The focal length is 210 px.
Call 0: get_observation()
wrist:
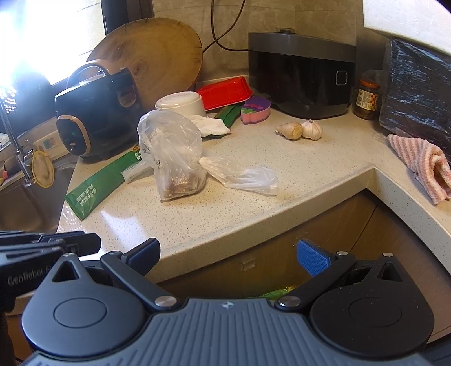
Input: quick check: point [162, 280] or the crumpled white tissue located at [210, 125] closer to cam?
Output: point [162, 280]
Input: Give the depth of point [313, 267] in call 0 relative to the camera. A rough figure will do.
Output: 108 mm
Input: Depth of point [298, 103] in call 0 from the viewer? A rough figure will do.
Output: 503 mm
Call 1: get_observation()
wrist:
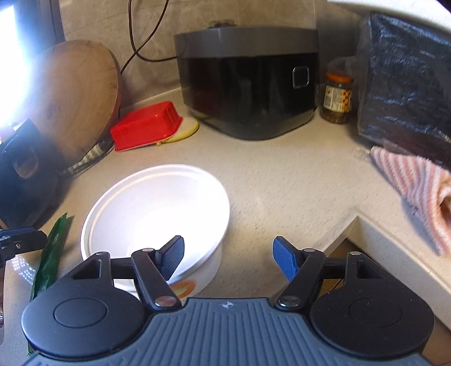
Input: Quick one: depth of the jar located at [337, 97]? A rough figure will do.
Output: 409 mm
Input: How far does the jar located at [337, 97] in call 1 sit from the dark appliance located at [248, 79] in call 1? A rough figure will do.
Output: 232 mm
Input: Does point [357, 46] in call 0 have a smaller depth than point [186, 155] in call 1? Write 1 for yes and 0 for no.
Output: 0
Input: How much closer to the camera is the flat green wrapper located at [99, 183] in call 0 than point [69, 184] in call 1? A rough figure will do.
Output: 60 mm
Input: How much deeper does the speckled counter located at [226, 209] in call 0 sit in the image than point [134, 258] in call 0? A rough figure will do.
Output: 201 mm
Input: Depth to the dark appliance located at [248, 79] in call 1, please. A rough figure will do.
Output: 333 mm
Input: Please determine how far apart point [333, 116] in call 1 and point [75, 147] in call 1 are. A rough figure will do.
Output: 627 mm
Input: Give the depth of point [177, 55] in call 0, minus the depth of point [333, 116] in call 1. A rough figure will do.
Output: 81 mm
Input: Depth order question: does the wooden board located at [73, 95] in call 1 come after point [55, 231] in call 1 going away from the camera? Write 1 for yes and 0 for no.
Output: 1
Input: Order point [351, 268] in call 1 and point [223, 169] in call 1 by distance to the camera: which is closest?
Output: point [351, 268] in call 1
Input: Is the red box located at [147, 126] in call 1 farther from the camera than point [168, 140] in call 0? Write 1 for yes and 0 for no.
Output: 1
